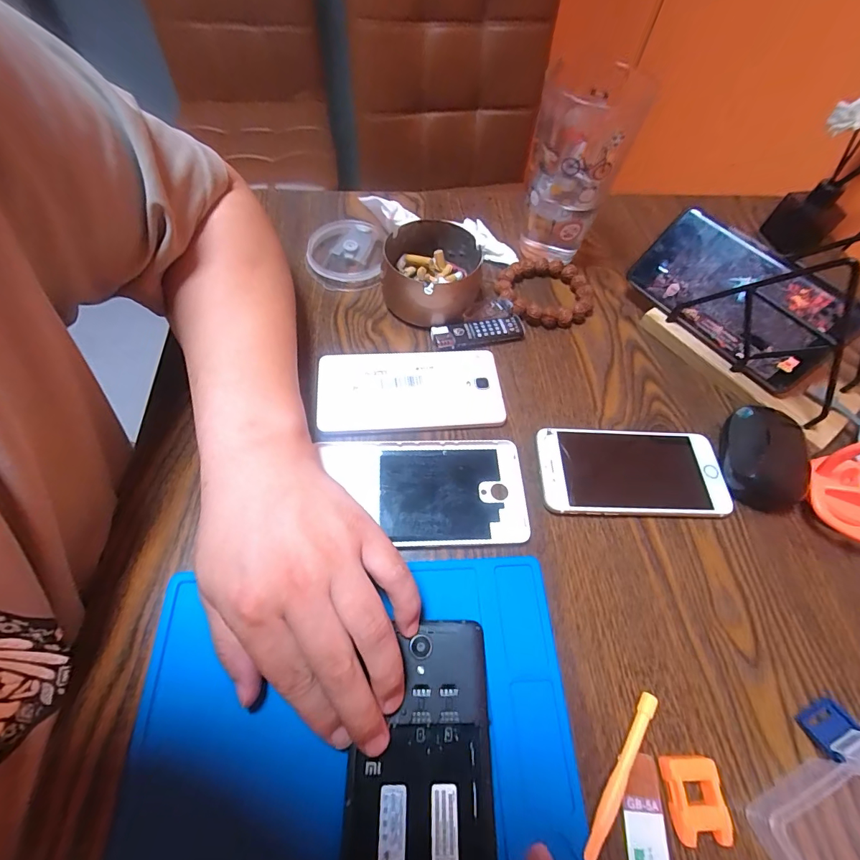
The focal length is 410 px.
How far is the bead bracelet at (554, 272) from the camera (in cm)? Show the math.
Edge pixels: (495, 290), (592, 290)
Real size ≈ 9.2 cm
Size in pixels = 592 − 495 = 97 px
Distance = focal length × real size ÷ size in pixels = 410 × 9.2 ÷ 97 = 38.9 cm
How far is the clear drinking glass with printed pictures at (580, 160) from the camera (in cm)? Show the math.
Edge pixels: (605, 60), (563, 262)
Real size ≈ 18.3 cm
Size in pixels = √((605 − 563)² + (262 − 60)²) = 206 px
Distance = focal length × real size ÷ size in pixels = 410 × 18.3 ÷ 206 = 36.4 cm
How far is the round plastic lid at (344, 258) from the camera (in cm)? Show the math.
Edge pixels: (305, 253), (382, 253)
Real size ≈ 7.4 cm
Size in pixels = 382 − 305 = 77 px
Distance = focal length × real size ÷ size in pixels = 410 × 7.4 ÷ 77 = 39.4 cm
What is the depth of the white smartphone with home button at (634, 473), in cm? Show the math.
Edge pixels: (539, 470), (722, 475)
Real size ≈ 13.5 cm
Size in pixels = √((722 − 539)² + (475 − 470)²) = 183 px
Distance = focal length × real size ÷ size in pixels = 410 × 13.5 ÷ 183 = 30.2 cm
